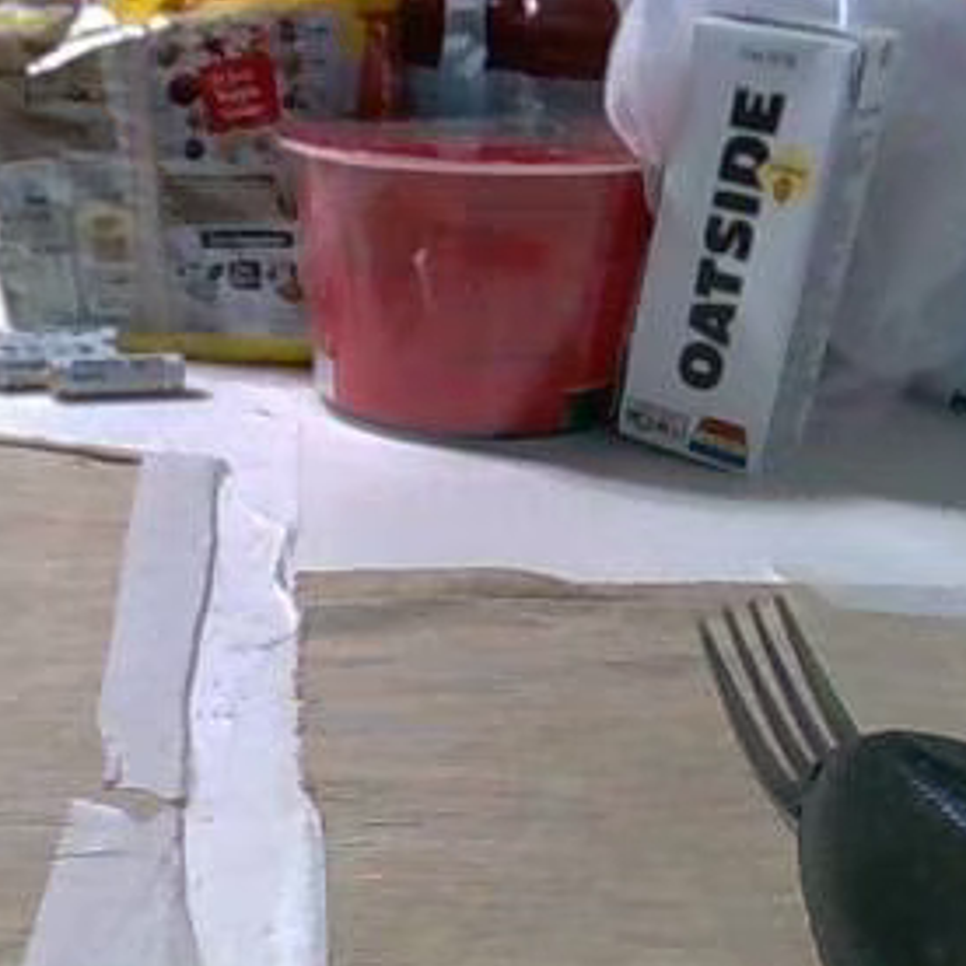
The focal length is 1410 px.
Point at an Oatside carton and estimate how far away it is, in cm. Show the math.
Pixel: (771, 162)
Endpoints: (706, 459), (799, 25)
Apparent span = √((799 - 706)² + (459 - 25)²) = 444 px
Real span ≈ 11.8 cm
Distance = focal length × real span / apparent span = 1410 × 11.8 / 444 = 37.5 cm
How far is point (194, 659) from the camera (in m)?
0.298
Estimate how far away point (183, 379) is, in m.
0.486
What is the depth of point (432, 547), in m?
0.355
